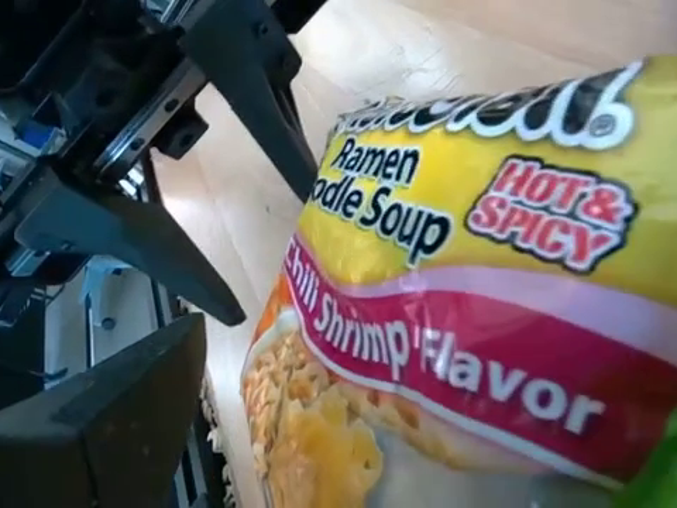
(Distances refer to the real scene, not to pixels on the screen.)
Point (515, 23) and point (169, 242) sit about 140 millimeters from each other.
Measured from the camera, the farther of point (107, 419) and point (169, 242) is point (169, 242).
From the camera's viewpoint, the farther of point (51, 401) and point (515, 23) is point (515, 23).
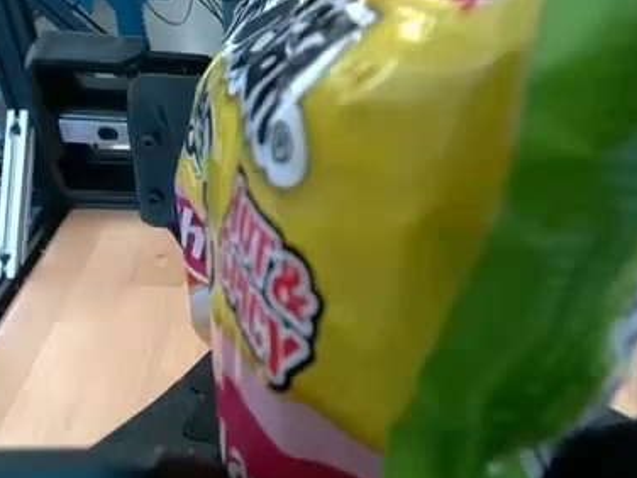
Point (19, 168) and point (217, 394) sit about 482 millimeters from each other.
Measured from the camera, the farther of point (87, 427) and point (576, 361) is point (87, 427).
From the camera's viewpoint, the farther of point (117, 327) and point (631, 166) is point (117, 327).
